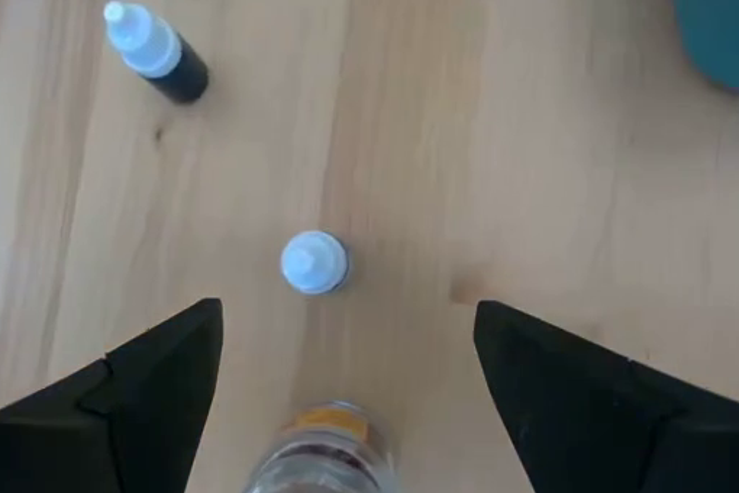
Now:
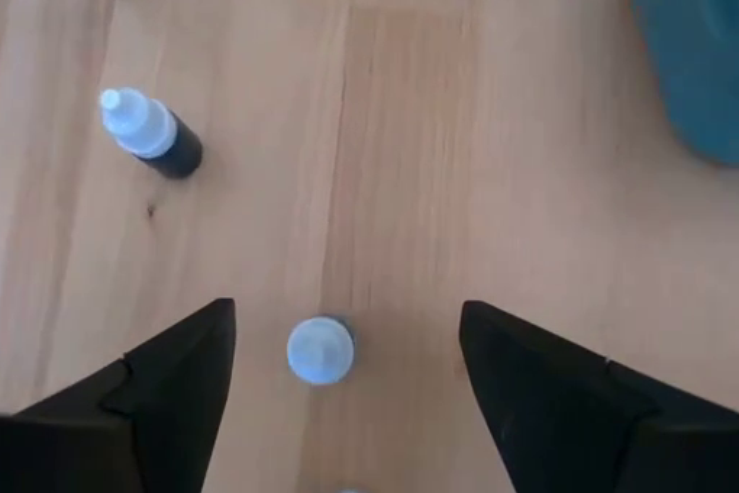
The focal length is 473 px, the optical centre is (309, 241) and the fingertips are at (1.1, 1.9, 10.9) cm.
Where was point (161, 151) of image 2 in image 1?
[165, 71]
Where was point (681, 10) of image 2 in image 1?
out of view
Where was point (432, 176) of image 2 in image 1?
[435, 106]
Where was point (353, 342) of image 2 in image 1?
[347, 256]
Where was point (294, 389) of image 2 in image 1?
[290, 300]
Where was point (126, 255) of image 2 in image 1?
[135, 178]
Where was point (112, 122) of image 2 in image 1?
[116, 37]
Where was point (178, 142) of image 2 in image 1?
[183, 63]
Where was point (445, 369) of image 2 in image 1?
[440, 292]
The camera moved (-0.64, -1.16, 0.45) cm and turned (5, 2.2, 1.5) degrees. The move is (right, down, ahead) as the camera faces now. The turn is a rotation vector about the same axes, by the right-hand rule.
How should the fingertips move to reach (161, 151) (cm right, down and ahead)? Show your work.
Same point in image 1: (165, 71)
Lens distortion: small
With the camera's turn undone = (165, 71) rotated by (-5, -2.2, -1.5) degrees = (145, 118)
Parallax in y = 118 - 151 = -33 px
Pixels from centre = 118 - 241 = -123 px
Depth = (focal length · move down - pixels from centre · move ahead) / parallax = (473 · (-1.16) - (-123) · 0.45) / (-33) = (-548.68 - (-55.35)) / (-33) = -493.33 / (-33) = 14.9 cm
Right of the camera = (x - centre x) · depth / focal length = (161 - 309) · 14.9 / 473 = -4.7 cm
Down from the camera = (y - centre y) · depth / focal length = (151 - 241) · 14.9 / 473 = -2.8 cm
From the fingertips = (right, down, depth) - fingertips = (-4.7, -2.8, 14.9) - (1.1, 1.9, 10.9) = (-5.8, -4.7, 4.0) cm
Between the fingers? no
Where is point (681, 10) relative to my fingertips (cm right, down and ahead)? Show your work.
Same point in image 1: out of view, so can't triangulate
Depth ≈ 13.5 cm
Right of the camera ≈ 10.8 cm
Down from the camera ≈ -6.7 cm
From the fingertips = (right, down, depth) - fingertips = (10.8, -6.7, 13.5) - (1.1, 1.9, 10.9) = (9.7, -8.6, 2.6) cm
Between the fingers? no
